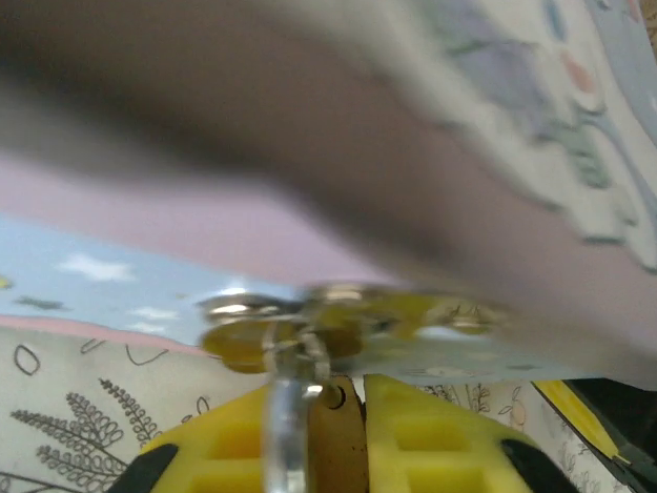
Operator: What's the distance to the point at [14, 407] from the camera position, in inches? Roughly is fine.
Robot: About 3 in from the camera.
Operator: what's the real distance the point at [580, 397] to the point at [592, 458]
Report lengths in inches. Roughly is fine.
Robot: Just about 5 in.
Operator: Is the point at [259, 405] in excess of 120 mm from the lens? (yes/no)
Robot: No
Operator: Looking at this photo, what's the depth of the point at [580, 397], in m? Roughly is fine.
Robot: It's 0.10 m away.
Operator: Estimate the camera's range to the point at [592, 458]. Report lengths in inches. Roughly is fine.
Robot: It's about 7 in away.
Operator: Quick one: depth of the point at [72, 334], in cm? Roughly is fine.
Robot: That's 7 cm.
